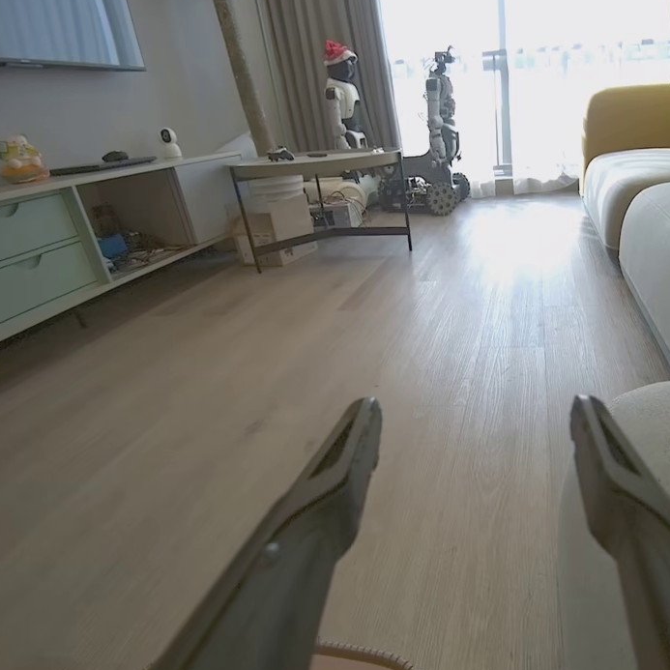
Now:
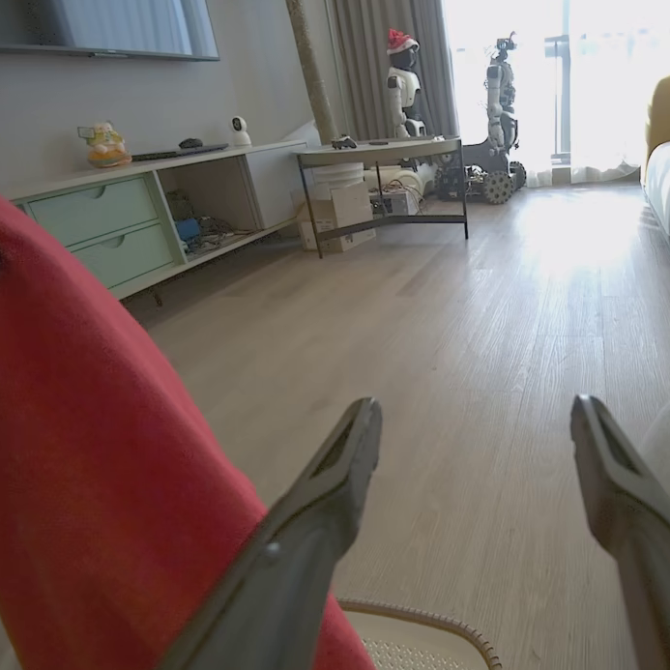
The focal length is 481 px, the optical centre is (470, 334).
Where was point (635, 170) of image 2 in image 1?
[574, 181]
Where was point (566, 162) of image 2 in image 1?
[508, 174]
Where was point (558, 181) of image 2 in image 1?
[501, 192]
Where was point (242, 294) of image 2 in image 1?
[173, 314]
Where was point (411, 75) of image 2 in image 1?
[350, 87]
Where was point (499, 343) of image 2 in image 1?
[442, 356]
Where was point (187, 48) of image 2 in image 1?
[113, 58]
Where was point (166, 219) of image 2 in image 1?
[88, 237]
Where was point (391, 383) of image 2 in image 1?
[331, 403]
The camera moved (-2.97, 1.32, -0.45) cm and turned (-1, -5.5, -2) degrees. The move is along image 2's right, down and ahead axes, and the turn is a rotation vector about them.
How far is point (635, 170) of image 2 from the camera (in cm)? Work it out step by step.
In image 1: (574, 181)
Lens distortion: small
Corrected for the turn = (574, 181) rotated by (1, 5.5, 2) degrees = (630, 172)
Parallax in x = 630 - 635 = -5 px, too small to triangulate
Depth ≈ 357.0 cm
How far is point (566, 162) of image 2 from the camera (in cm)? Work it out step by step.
In image 1: (508, 174)
Lens distortion: small
Corrected for the turn = (508, 174) rotated by (1, 5.5, 2) degrees = (561, 165)
Parallax in x = 561 - 566 = -5 px, too small to triangulate
Depth ≈ 370.4 cm
